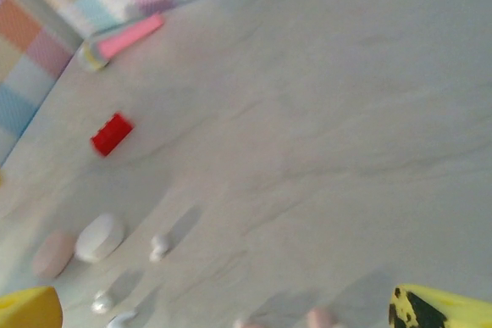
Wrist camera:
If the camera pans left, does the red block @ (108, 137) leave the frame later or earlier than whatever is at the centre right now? later
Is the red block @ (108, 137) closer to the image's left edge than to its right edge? yes
